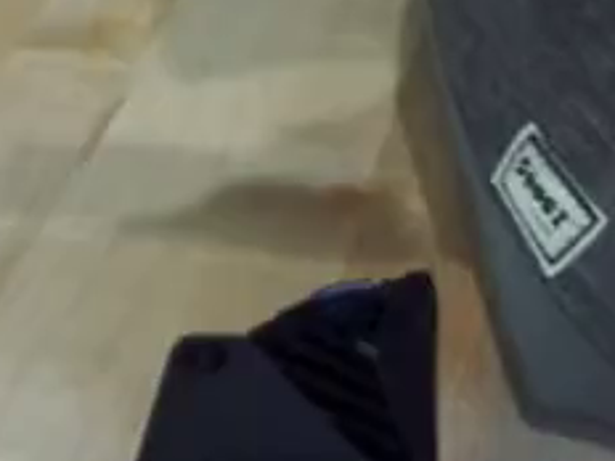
Q1. How far away from the viewer does the surface at [117, 131] sit (inches)? A rough figure will do. Spell it out.
A1. thirteen inches

Q2. Work out whether the surface at [218, 141] or the small white label at [547, 194] is the more distant one.
A2. the surface at [218, 141]

Q3. quick q: the surface at [433, 136] farther from cam than the surface at [507, 144]? Reply YES or NO.
A3. YES

Q4. What is the distance between the camera and the surface at [282, 425] (inches)? A rough figure will do. Spell it out.
A4. four inches

Q5. Can you estimate how far the small white label at [547, 194] is from the surface at [282, 425] (inches)? A rough figure will do. Spell it out.
A5. five inches

Q6. Distance of the surface at [491, 242] from the lens (inches)? A rough figure will do. Spell it out.
A6. ten inches

Q7. Estimate the distance between the camera and the surface at [200, 457]. Report lengths in inches. A rough figure will do. Spell it out.
A7. four inches

Q8. How far apart, point to point, are the surface at [433, 136] and the surface at [507, 144] (inches)? A rough figure will do. Spell it out.
A8. three inches

